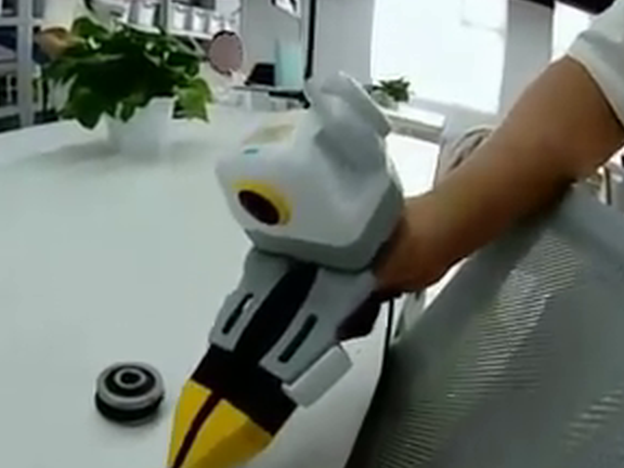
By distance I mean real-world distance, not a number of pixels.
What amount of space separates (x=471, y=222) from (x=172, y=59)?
2.535 ft

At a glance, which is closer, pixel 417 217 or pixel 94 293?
pixel 417 217

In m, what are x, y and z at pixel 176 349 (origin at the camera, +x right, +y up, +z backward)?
(-0.099, -0.085, -0.320)

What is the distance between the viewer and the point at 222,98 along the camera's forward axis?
7.137ft

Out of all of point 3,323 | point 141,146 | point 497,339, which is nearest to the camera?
point 497,339

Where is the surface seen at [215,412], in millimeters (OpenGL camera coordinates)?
(-42, -82, -197)

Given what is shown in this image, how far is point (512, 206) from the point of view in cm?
29.8

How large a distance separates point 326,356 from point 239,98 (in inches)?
83.89

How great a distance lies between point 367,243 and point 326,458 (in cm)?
13.4

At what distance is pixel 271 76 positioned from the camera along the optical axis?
217.7 cm

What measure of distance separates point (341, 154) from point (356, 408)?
182 mm

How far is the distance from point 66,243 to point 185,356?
0.805ft

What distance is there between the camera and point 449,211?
0.278 meters

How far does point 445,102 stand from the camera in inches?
213.98

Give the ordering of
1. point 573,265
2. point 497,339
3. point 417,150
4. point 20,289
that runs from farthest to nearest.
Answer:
1. point 417,150
2. point 20,289
3. point 497,339
4. point 573,265

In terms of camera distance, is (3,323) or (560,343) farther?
(3,323)

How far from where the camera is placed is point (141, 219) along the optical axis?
0.558 m

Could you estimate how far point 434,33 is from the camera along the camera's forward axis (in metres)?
5.232

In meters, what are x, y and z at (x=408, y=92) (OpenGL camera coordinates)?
(1.066, 1.485, -4.632)

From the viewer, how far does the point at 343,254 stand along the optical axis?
0.207 meters

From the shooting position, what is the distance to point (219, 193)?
0.711m

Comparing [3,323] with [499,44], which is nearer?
[3,323]

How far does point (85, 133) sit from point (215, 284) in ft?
3.006
